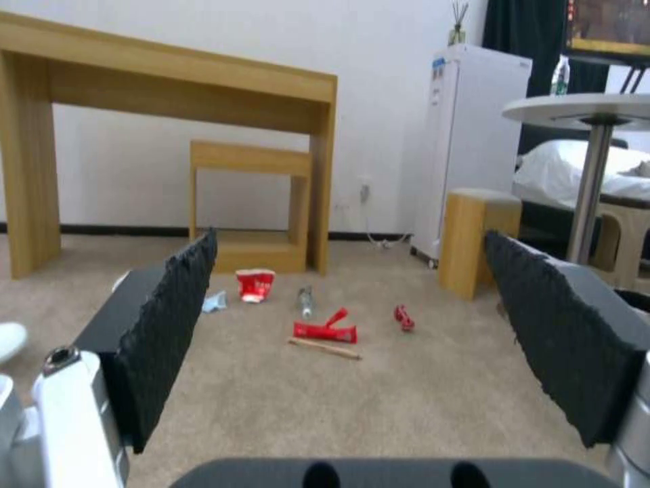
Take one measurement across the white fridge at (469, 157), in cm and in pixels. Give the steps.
Real size ≈ 56.7 cm
Endpoints: (422, 149), (515, 165)
Apparent size = √((515 - 422)² + (165 - 149)²) = 94 px
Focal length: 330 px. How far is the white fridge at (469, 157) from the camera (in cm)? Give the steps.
Depth = focal length · real size / apparent size = 330 · 56.7 / 94 = 199.1 cm
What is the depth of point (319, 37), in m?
2.10
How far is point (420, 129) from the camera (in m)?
2.43
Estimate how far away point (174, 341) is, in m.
0.08
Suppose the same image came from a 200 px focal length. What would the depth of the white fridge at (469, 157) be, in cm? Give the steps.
Depth = focal length · real size / apparent size = 200 · 56.7 / 94 = 120.6 cm
